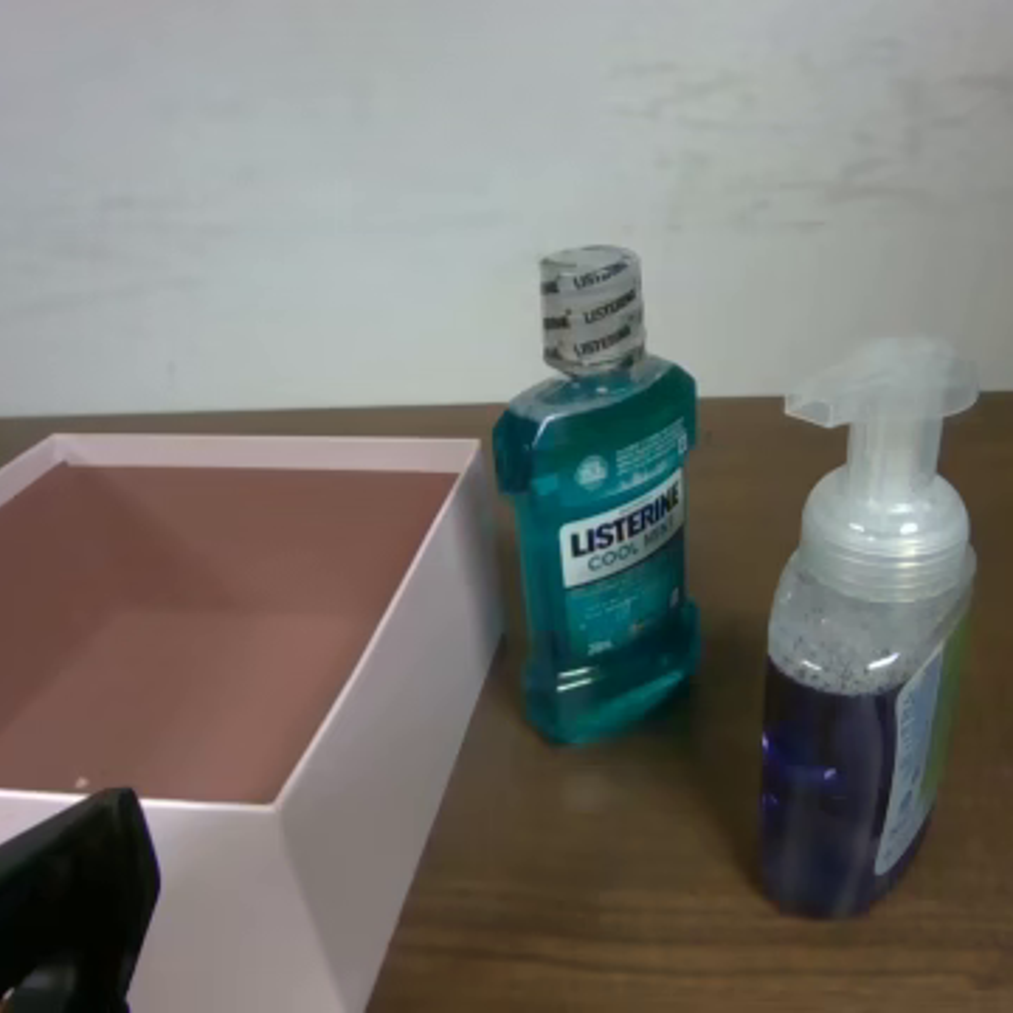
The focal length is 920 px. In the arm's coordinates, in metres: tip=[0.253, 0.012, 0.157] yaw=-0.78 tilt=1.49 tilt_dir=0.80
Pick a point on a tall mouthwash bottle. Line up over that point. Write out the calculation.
Tall mouthwash bottle: pixel (600, 536)
Going straight down, the gripper lands: below the image
Error right in the image: about -0.003 m
Error up in the image: about 0.195 m
Image right, in the arm's axes = (cos(yaw), sin(yaw)) = (cos(-0.78), sin(-0.78)) = (0.711, -0.703)
Image up, in the arm's axes = (-sin(yaw), cos(yaw)) = (0.703, 0.711)
Move = error right * image right + error up * image up = -0.003 * (0.711, -0.703) + 0.195 * (0.703, 0.711) = (0.135, 0.141) m
Target = tip + move = (0.253, 0.012) + (0.135, 0.141) = (0.388, 0.153) m
Distance to move = sqrt(0.135^2 + 0.141^2) = 0.195 m
Lined up already (within 0.02 m)? 0.195 >= 0.02, so no
